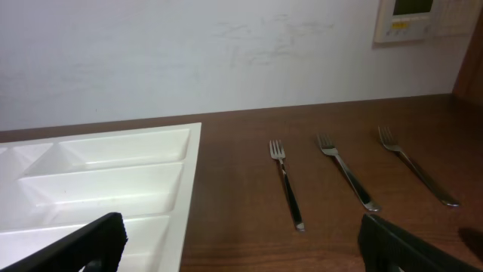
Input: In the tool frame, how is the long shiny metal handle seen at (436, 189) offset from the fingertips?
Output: 10.8 inches to the right / 5.4 inches down / 8.1 inches forward
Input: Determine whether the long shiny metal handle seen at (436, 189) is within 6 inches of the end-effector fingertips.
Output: no
